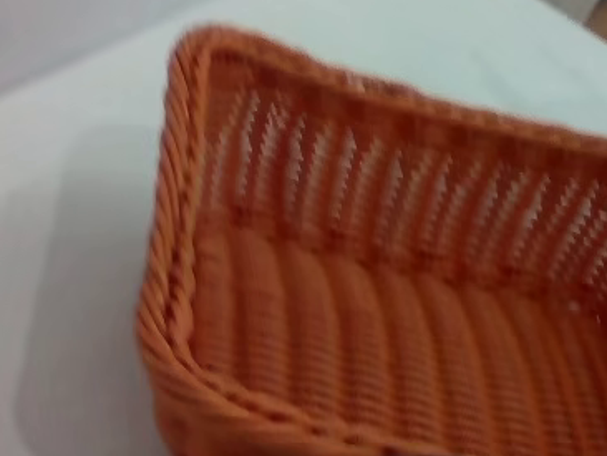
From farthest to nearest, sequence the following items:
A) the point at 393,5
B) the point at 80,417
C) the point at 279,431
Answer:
the point at 393,5 → the point at 80,417 → the point at 279,431

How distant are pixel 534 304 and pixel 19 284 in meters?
0.250

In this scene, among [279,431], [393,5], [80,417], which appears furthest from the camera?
[393,5]

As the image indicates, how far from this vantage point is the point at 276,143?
1.507ft

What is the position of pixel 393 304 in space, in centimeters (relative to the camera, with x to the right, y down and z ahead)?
(4.2, 3.6, 47.2)

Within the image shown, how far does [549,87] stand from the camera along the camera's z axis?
0.695 m

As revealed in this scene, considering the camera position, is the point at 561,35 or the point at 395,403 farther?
the point at 561,35

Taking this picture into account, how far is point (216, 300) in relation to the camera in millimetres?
433

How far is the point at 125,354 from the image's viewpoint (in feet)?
1.375

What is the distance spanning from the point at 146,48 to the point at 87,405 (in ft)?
0.769

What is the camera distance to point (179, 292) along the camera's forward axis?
33.6 centimetres

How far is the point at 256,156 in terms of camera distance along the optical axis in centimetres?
46.1

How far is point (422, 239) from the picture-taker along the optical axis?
1.612 ft

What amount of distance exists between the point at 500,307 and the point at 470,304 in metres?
0.018

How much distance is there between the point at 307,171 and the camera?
0.468 m

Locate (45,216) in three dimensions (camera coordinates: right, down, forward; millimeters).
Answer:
(-114, -5, 455)

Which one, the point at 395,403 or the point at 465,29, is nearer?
the point at 395,403

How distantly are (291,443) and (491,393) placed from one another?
0.544 feet

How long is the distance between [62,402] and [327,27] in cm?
33.6

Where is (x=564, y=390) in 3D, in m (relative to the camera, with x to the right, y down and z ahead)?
(0.123, 0.076, 0.473)

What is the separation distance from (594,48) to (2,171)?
47.8cm

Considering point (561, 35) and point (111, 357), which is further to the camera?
point (561, 35)

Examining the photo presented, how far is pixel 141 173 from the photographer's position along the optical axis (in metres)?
0.494
